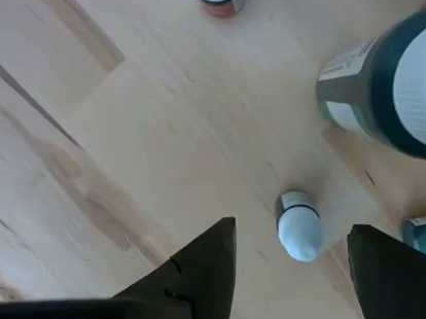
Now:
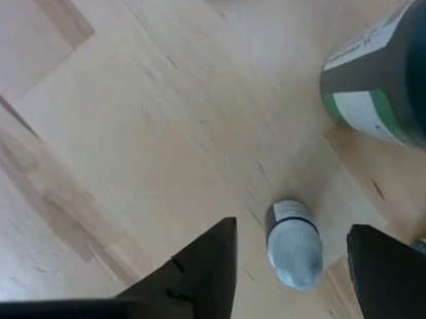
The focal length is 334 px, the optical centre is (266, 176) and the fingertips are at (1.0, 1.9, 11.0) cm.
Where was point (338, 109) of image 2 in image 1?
[330, 114]
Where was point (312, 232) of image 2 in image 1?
[315, 217]
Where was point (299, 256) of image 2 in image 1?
[305, 238]
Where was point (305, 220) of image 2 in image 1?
[308, 207]
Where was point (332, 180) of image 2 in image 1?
[331, 172]
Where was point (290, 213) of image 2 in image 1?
[296, 201]
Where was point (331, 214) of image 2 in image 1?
[331, 201]
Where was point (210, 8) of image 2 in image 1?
[217, 32]
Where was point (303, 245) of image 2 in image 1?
[307, 228]
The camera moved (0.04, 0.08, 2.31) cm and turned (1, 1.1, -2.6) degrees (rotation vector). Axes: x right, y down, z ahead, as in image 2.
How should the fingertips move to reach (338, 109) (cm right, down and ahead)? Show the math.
In image 1: (330, 114)
Lens distortion: small
With the camera's turn undone = (330, 114) rotated by (-1, -1.1, 2.6) degrees = (326, 123)
Parallax in y = 123 − 109 = 14 px
Pixels from centre = 123 − 176 = -53 px
Depth = (focal length × move down − pixels from centre × move ahead) / parallax = (334 × 0.08 − (-53) × 2.31) / 14 = (26.72 − (-122.43)) / 14 = 149.15 / 14 = 10.7 cm
Right of the camera = (x − centre x) × depth / focal length = (338 − 266) × 10.7 / 334 = 2.3 cm
Down from the camera = (y − centre y) × depth / focal length = (109 − 176) × 10.7 / 334 = -2.1 cm
Offset = (right, down, depth) − fingertips = (2.3, -2.1, 10.7) − (1.0, 1.9, 11.0) = (1.3, -4.0, -0.3) cm
Is that point where the fingertips would close? no
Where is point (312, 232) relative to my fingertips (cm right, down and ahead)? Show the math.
In image 1: (315, 217)
Lens distortion: small
With the camera's turn undone = (315, 217) rotated by (-1, -1.1, 2.6) degrees = (307, 225)
Parallax in y = 225 − 232 = -7 px, too small to triangulate
Depth ≈ 10.8 cm
Right of the camera = (x − centre x) × depth / focal length = (312 − 266) × 10.8 / 334 = 1.5 cm
Down from the camera = (y − centre y) × depth / focal length = (232 − 176) × 10.8 / 334 = 1.8 cm
Offset = (right, down, depth) − fingertips = (1.5, 1.8, 10.8) − (1.0, 1.9, 11.0) = (0.5, -0.1, -0.2) cm
Is that point where the fingertips would close? yes
